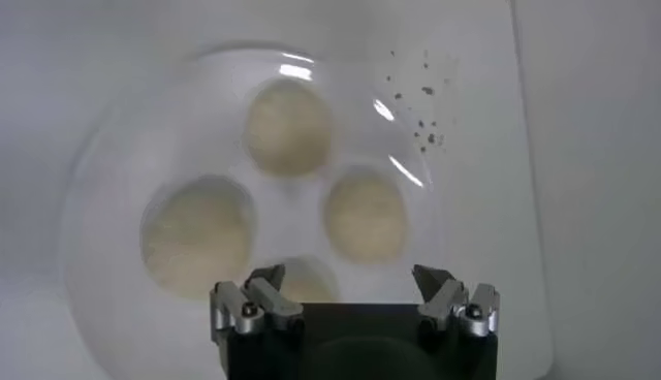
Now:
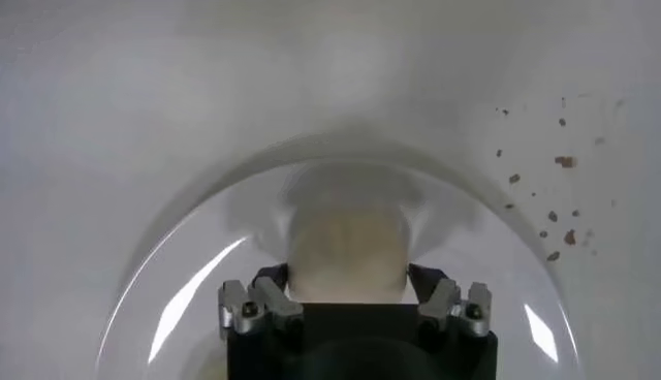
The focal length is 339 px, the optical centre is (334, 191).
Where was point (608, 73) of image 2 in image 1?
[461, 34]
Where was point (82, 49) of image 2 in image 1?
out of view
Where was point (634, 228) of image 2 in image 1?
[471, 139]
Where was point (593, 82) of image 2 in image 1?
[452, 37]
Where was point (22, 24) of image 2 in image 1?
out of view
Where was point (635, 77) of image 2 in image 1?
[477, 40]
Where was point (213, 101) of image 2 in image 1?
out of view
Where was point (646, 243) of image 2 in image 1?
[477, 150]
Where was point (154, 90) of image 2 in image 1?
out of view
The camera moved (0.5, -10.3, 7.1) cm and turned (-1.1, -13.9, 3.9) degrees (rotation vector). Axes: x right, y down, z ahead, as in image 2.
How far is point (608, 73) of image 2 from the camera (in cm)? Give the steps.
In image 1: (461, 34)
Lens distortion: small
Without the rotation = (461, 34) rotated by (1.1, 13.9, -3.9) degrees = (555, -8)
Shift in y = -8 - 73 = -81 px
Pixels from centre = -8 - 191 = -199 px
Depth = (focal length * move down - pixels from centre * move ahead) / shift = (339 * (-10.3) - (-199) * 7.1) / (-81) = (-3491.7 - (-1412.9)) / (-81) = -2078.8 / (-81) = 25.7 cm
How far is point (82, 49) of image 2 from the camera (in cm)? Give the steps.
In image 1: out of view, so can't triangulate
Depth by eye ~ 23.6 cm
